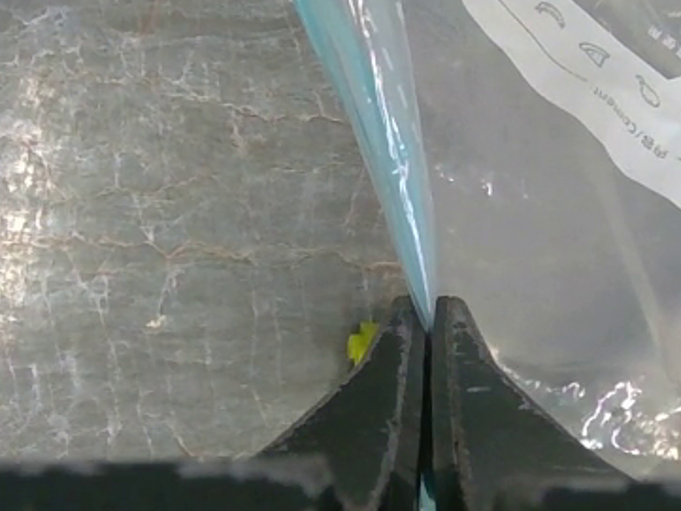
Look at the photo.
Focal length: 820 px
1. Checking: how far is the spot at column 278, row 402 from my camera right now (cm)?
The depth is 32.9 centimeters.
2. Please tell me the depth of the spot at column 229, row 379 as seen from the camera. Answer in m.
It's roughly 0.325 meters from the lens.
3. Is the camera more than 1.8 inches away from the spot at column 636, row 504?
no
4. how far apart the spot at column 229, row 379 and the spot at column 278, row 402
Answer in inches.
About 0.8 inches apart.
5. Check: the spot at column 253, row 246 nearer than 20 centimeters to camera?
no
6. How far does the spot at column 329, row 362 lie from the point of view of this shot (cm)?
The spot at column 329, row 362 sits about 32.9 centimeters away.
